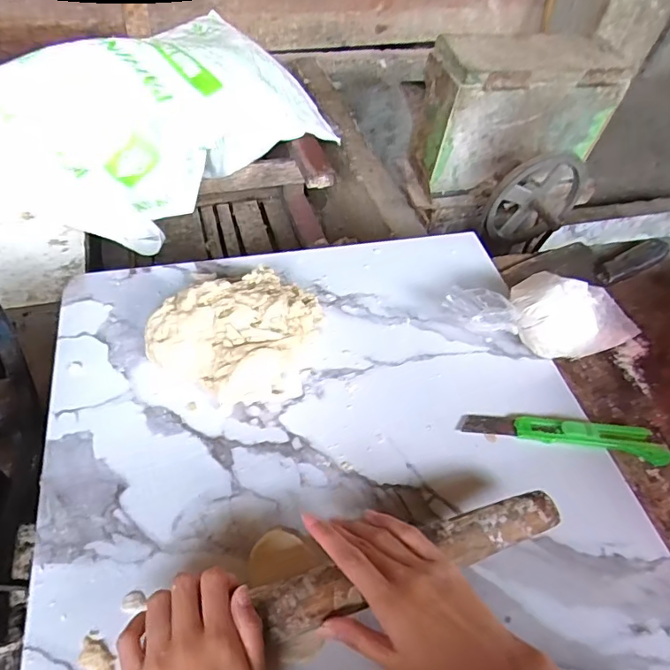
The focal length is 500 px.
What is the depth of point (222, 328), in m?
0.458
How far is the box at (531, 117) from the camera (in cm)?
95.3
